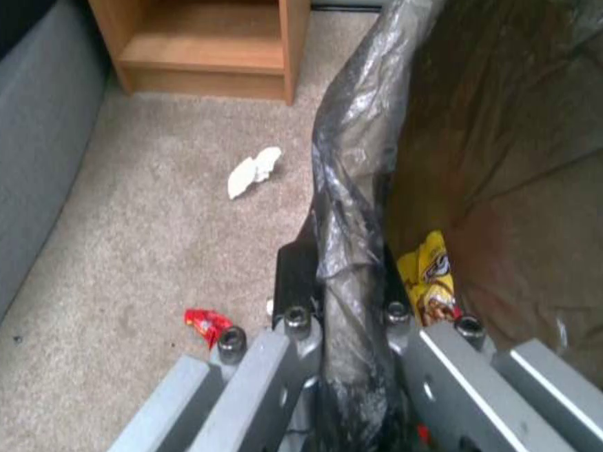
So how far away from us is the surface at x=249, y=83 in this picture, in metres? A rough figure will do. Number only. 0.77
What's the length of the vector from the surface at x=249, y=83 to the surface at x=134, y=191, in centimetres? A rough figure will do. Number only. 31
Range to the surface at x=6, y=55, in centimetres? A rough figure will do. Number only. 48
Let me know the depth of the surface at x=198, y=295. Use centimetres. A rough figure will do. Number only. 55
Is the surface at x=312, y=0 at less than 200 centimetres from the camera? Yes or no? yes
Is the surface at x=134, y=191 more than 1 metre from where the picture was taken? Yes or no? no
